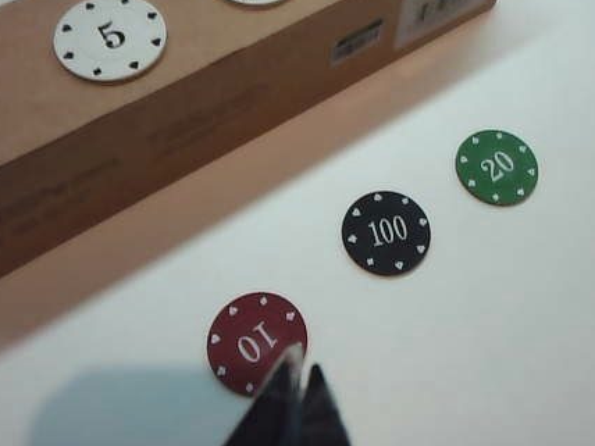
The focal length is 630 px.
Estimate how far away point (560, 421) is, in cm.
24.4
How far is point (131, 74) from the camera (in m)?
0.221
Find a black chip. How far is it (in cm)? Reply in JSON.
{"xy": [384, 225], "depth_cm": 27.4}
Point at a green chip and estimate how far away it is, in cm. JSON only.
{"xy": [495, 163], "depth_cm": 29.4}
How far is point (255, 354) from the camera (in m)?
0.245
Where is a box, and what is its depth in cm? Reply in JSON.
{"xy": [22, 150], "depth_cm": 20.6}
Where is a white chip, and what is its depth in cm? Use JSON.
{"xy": [110, 38], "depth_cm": 22.7}
